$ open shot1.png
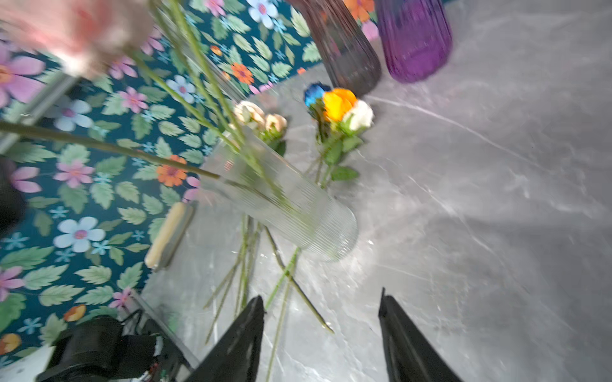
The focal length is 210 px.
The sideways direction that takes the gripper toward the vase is right.
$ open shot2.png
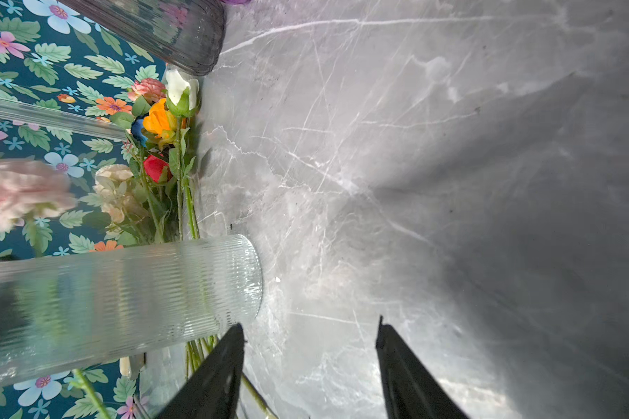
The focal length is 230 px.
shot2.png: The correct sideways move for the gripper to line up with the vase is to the left.
